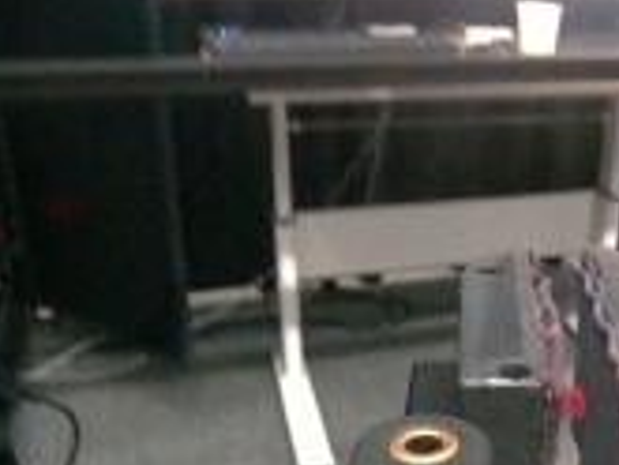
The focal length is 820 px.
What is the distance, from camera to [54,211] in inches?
74.99

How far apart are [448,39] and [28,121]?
0.912 metres

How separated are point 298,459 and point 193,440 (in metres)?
0.250

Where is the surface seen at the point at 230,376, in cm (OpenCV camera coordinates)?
(-16.8, 32.7, 189.2)

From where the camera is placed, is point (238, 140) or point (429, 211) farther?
point (238, 140)

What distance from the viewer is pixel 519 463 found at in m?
0.076

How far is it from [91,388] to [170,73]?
1056mm

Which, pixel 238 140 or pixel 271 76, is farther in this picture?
pixel 238 140

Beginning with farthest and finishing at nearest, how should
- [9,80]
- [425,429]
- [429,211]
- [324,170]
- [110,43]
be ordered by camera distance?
[324,170]
[429,211]
[110,43]
[9,80]
[425,429]

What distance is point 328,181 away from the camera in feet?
6.244

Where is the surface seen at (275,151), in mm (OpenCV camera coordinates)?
(-54, -149, 1582)

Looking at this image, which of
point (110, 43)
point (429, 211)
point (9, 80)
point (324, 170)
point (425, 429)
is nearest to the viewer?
point (425, 429)

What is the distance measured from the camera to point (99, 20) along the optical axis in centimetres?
159.6

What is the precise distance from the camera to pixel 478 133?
1907 mm

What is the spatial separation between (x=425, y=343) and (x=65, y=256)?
0.838 metres

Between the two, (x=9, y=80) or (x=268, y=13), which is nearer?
(x=9, y=80)

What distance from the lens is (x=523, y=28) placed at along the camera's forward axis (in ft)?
4.284

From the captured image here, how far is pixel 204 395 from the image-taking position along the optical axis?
1.830 m

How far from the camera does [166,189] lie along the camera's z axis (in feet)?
5.263

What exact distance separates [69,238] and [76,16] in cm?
49.0

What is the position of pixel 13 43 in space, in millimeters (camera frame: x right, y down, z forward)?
(-575, -375, 1818)

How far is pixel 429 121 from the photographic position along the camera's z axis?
1883 millimetres

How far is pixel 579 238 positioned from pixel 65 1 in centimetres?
114.2
